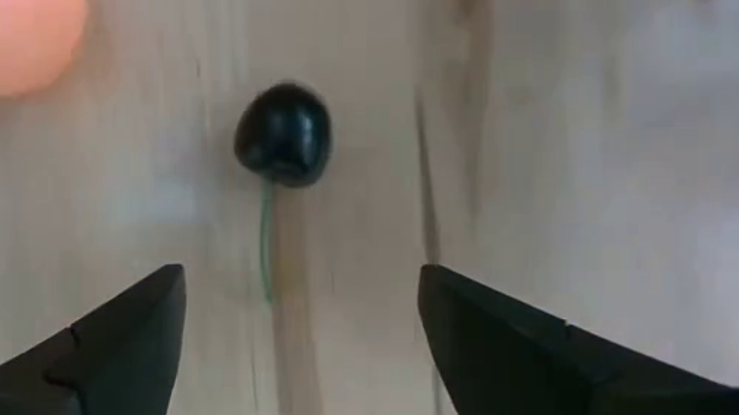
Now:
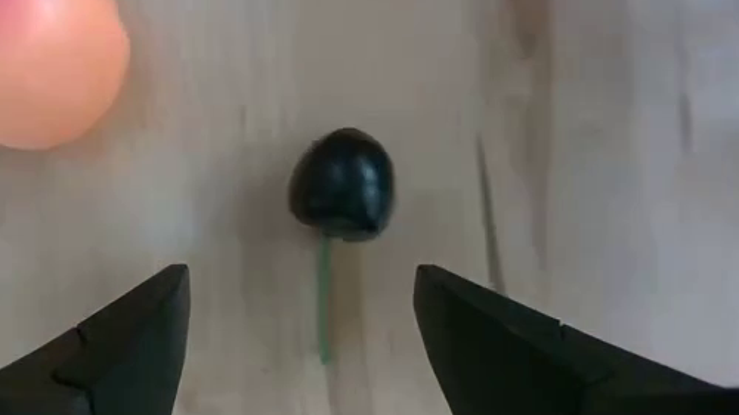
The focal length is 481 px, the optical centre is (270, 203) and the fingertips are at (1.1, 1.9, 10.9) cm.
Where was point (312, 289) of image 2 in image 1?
[257, 230]
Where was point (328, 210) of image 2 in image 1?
[270, 157]
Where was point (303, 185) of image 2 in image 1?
[246, 133]
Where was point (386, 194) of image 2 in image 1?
[322, 142]
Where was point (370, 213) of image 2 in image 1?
[306, 159]
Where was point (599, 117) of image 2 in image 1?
[530, 82]
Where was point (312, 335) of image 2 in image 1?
[257, 275]
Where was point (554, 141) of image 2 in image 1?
[488, 102]
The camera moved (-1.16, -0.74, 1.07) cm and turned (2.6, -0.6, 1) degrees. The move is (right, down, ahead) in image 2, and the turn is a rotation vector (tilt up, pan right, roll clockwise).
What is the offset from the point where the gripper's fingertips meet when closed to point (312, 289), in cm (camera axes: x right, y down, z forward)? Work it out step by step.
Match in image 1: (257, 230)
Lens distortion: small
Corrected for the turn = (257, 230) rotated by (-2.6, 0.6, -1) degrees = (263, 252)
Disparity in x = 263 - 312 = -49 px
Pixels from centre = 263 - 270 = -7 px
Depth = (focal length × move right - pixels from centre × move ahead) / disparity = (481 × (-1.16) - (-7) × 1.07) / (-49) = (-557.96 - (-7.49)) / (-49) = -550.47 / (-49) = 11.2 cm
Right of the camera = (x - centre x) × depth / focal length = (312 - 270) × 11.2 / 481 = 1.0 cm
Down from the camera = (y - centre y) × depth / focal length = (289 - 203) × 11.2 / 481 = 2.0 cm
From the fingertips = (right, down, depth) - fingertips = (1.0, 2.0, 11.2) - (1.1, 1.9, 10.9) = (-0.1, 0.1, 0.3) cm
Between the fingers? yes
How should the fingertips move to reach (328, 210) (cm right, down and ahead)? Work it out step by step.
Match in image 1: (270, 157)
Lens distortion: small
Corrected for the turn = (270, 157) rotated by (-2.6, 0.6, -1) degrees = (274, 179)
Disparity in x = 274 - 328 = -54 px
Pixels from centre = 274 - 270 = 4 px
Depth = (focal length × move right - pixels from centre × move ahead) / disparity = (481 × (-1.16) - 4 × 1.07) / (-54) = (-557.96 - 4.28) / (-54) = -562.24 / (-54) = 10.4 cm
Right of the camera = (x - centre x) × depth / focal length = (328 - 270) × 10.4 / 481 = 1.3 cm
Down from the camera = (y - centre y) × depth / focal length = (210 - 203) × 10.4 / 481 = 0.2 cm
From the fingertips = (right, down, depth) - fingertips = (1.3, 0.2, 10.4) - (1.1, 1.9, 10.9) = (0.2, -1.7, -0.5) cm
Between the fingers? maybe
